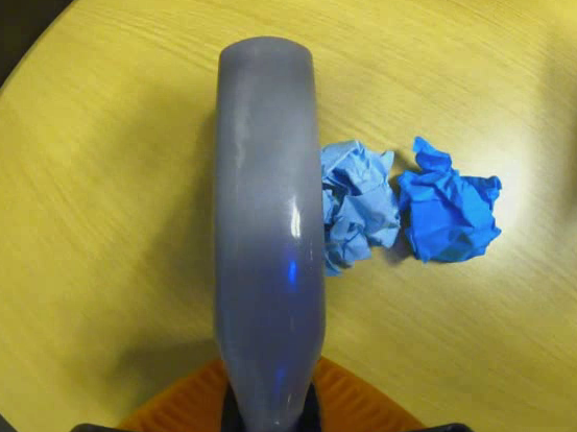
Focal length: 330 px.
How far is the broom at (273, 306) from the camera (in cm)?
10.7
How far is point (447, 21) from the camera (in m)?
0.143
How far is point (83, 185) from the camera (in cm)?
17.3
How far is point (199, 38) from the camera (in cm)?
17.0
